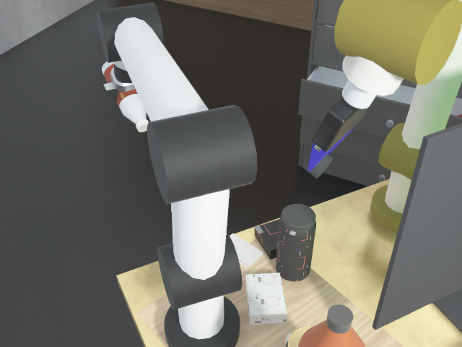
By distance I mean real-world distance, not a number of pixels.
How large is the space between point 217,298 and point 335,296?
10.81 inches

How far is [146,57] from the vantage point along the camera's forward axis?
0.876m

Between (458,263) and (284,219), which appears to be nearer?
(458,263)

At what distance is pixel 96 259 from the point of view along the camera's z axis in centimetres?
205.1

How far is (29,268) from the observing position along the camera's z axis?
2017mm

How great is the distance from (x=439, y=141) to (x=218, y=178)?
265 mm

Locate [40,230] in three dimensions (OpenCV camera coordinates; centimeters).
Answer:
(-74.3, 22.4, 216.4)

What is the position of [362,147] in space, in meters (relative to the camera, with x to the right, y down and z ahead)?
(0.513, -0.103, 2.167)

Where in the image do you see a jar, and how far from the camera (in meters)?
(295, 242), 1.007 meters

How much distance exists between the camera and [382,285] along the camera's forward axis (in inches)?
42.46

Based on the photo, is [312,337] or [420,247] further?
[420,247]

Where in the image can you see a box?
(266, 298)

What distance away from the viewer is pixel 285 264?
3.457 feet

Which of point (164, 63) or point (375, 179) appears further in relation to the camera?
point (375, 179)

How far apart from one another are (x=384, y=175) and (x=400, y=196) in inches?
45.29

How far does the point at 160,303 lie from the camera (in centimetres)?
104.4

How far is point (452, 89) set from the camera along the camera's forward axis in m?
1.008

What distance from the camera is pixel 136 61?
88.7 cm

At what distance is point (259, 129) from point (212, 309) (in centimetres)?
184.5
